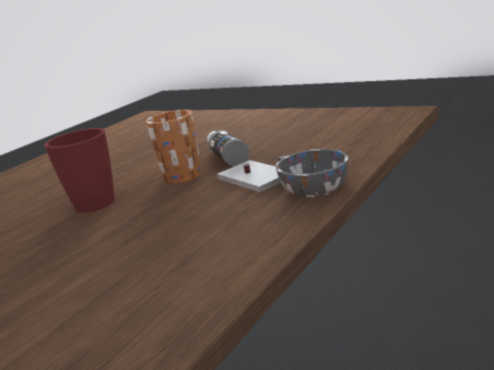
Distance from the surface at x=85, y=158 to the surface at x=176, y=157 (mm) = 157 millimetres
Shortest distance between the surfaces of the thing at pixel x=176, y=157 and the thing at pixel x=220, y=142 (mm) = 37 millimetres
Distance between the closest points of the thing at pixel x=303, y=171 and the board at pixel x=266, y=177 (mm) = 16 millimetres
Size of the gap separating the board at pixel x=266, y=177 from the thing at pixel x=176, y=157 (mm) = 50 millimetres
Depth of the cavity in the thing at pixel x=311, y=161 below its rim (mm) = 39 millimetres
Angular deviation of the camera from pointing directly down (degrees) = 69°
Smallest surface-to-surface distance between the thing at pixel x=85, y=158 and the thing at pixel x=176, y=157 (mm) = 75 millimetres
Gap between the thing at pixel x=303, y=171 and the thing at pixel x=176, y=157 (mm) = 183 millimetres
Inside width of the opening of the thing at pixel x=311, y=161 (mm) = 102 millimetres
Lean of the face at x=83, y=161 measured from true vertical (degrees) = 5°
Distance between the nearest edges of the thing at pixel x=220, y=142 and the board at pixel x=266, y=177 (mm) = 12 millimetres
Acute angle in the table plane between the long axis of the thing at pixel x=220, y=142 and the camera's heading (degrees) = 18°
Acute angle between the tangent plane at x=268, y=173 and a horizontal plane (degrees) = 0°
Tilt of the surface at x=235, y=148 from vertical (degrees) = 0°
